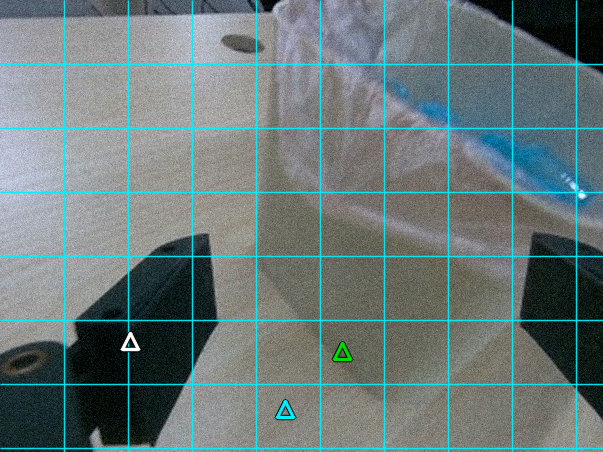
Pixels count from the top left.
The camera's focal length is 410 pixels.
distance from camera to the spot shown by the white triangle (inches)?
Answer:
2.5 in
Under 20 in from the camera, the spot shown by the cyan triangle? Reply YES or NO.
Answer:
YES
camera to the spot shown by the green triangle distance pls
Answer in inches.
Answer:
8.6 in
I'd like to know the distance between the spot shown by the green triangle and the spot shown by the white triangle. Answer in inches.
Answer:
6.6 in
